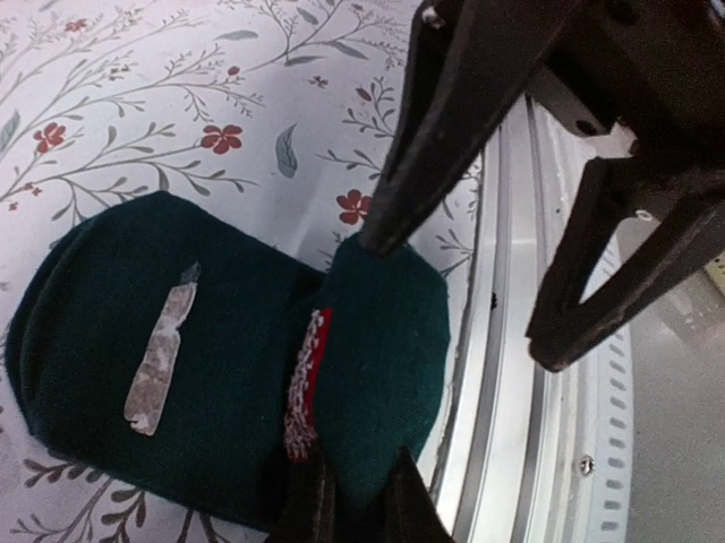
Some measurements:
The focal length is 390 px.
Is the teal fabric near (86,316) at a distance of less than 0.12 m from the tips of the gripper fingers? Yes
